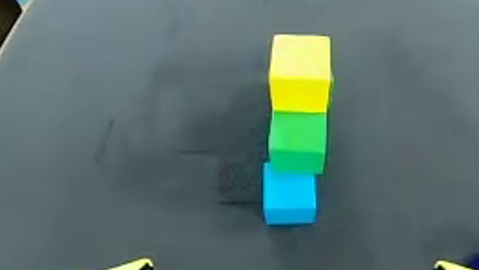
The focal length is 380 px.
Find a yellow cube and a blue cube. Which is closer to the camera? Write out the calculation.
Yellow cube: at (300, 57), depth ≈ 19.4 cm
Blue cube: at (287, 192), depth ≈ 21.8 cm
Comparison: 19.4 < 21.8
Answer: yellow cube
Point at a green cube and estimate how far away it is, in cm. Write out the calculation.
Location: (296, 133)
Opposite edges: (297, 113), (297, 171)
Size in the image = 171 − 113 = 58 px
Physical size ≈ 3.2 cm
Distance from the camera = focal length × physical size / size in the image = 380 × 3.2 / 58 = 21.0 cm
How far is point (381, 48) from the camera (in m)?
0.315
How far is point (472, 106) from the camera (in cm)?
28.3
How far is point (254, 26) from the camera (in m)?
0.332
